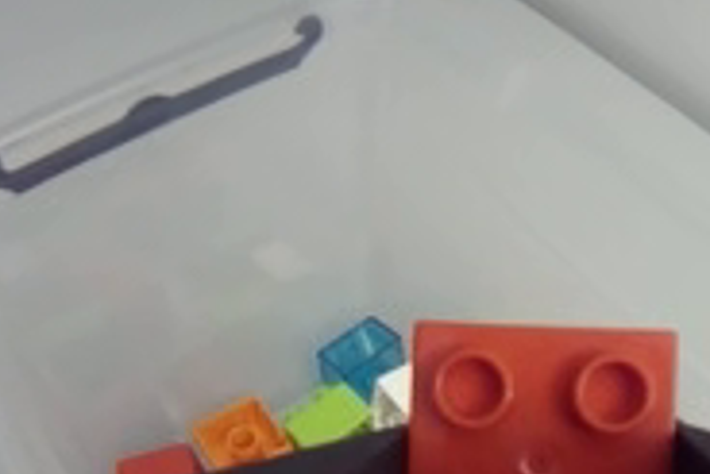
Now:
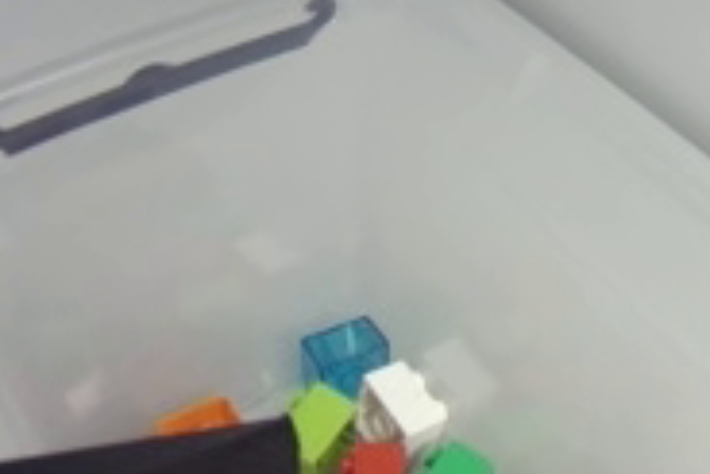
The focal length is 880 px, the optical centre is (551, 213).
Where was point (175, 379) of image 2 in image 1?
[197, 390]
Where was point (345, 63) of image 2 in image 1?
[339, 81]
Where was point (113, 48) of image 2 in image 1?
[113, 84]
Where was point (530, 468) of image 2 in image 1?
hidden
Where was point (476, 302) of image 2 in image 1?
[480, 304]
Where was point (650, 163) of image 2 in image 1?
[631, 168]
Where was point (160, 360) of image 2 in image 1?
[180, 373]
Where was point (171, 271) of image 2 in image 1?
[185, 289]
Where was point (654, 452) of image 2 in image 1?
hidden
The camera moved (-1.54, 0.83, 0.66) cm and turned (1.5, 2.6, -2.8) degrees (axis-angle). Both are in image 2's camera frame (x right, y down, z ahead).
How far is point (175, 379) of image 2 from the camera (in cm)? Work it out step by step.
Same point in image 1: (197, 390)
Lens distortion: too large to triangulate
Estimated depth ≈ 30.0 cm
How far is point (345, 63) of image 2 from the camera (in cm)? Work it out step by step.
Same point in image 1: (339, 81)
Lens distortion: small
With the camera's turn undone = (339, 81) rotated by (-1.5, -2.6, 2.8) degrees = (303, 92)
Parallax in x = 303 − 345 = -42 px
Pixels from centre = 303 − 551 = -248 px
Depth = (focal length × move right − pixels from centre × move ahead) ÷ parallax = (880 × (-1.54) − (-248) × 0.66) ÷ (-42) = (-1355.2 − (-163.68)) ÷ (-42) = -1191.52 ÷ (-42) = 28.4 cm
